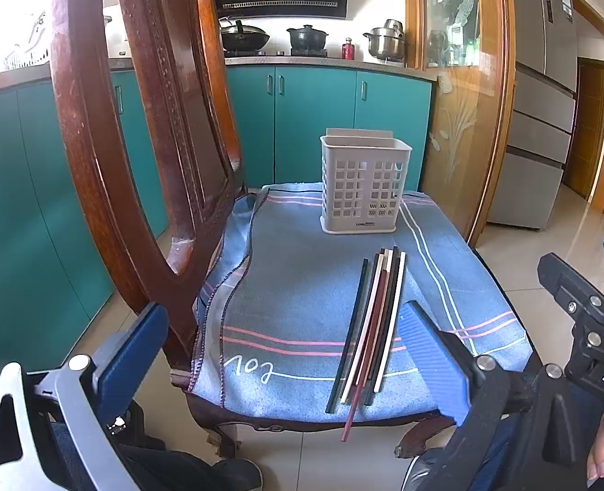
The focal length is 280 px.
The range from the camera to the spot at pixel (454, 107) is 42 in.
The camera is separated from the spot at pixel (96, 226) by 6 in.
In this image, the depth of the spot at pixel (296, 418) is roughly 9 in.
The z-distance from the camera to the spot at pixel (113, 206) is 6 in.
The depth of the spot at pixel (162, 223) exceeds that of the spot at pixel (373, 291) by 30 in.
The spot at pixel (315, 117) sits 53 in from the camera.
A straight line from the spot at pixel (315, 117) to the spot at pixel (113, 206) would be 54 in long.
